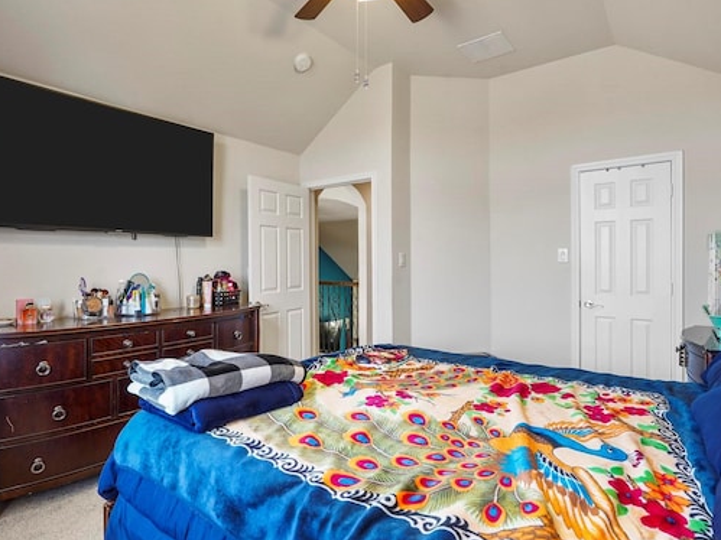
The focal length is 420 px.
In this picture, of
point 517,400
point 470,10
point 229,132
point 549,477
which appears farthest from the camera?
point 229,132

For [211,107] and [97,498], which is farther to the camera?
[211,107]

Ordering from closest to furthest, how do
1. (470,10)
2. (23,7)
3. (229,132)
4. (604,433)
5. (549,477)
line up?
(549,477) < (604,433) < (23,7) < (470,10) < (229,132)

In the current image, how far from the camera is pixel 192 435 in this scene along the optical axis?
1.24m

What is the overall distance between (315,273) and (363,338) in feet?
3.80

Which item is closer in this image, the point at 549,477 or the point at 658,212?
the point at 549,477

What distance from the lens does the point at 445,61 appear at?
3.57 meters

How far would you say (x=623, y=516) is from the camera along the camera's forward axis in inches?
33.4

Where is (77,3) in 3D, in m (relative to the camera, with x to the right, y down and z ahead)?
(-1.56, -1.46, 2.30)

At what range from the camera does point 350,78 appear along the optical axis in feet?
12.4

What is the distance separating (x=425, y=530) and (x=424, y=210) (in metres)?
3.24

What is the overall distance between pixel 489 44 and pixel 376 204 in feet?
4.88

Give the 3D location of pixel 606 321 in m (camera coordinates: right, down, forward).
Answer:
(1.95, 0.41, 3.42)

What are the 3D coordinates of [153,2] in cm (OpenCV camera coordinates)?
(-123, -159, 249)

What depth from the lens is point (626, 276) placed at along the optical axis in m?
3.33

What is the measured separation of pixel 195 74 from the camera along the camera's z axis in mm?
3032

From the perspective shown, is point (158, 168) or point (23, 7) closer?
point (23, 7)

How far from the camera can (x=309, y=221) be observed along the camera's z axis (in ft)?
13.9

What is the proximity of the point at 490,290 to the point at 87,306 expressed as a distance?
3200 mm

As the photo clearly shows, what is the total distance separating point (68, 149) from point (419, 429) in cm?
260

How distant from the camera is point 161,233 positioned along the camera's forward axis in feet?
10.0

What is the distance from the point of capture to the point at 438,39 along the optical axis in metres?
3.23

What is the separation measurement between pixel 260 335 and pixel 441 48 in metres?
2.77
